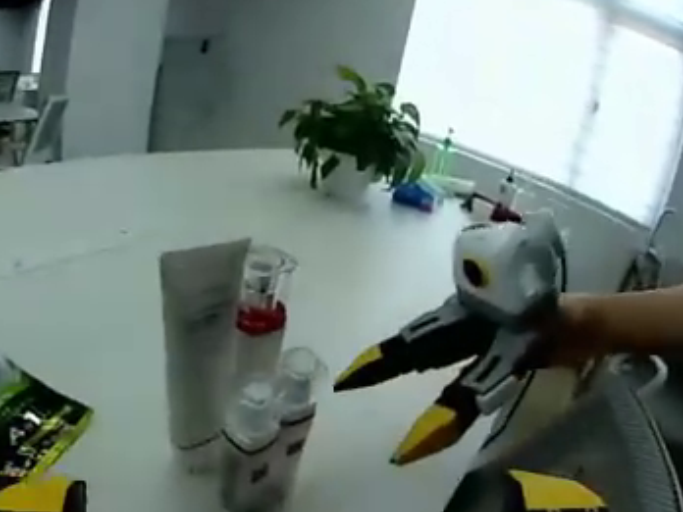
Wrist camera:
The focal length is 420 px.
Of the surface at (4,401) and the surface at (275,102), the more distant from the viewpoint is the surface at (275,102).
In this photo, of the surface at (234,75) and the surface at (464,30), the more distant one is the surface at (234,75).
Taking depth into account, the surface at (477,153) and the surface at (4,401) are 2.5 m apart.
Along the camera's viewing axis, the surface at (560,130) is 2.1 m out.
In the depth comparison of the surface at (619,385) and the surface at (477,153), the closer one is the surface at (619,385).
